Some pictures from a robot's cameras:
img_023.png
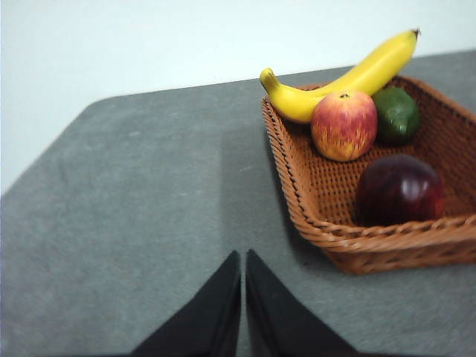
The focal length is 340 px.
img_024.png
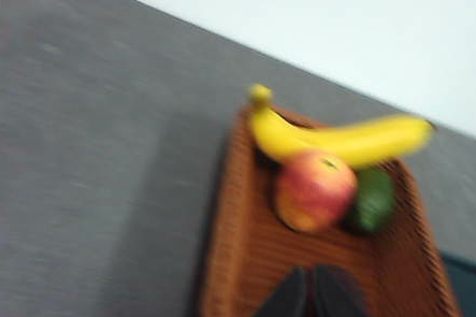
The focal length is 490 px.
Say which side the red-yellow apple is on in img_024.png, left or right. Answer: right
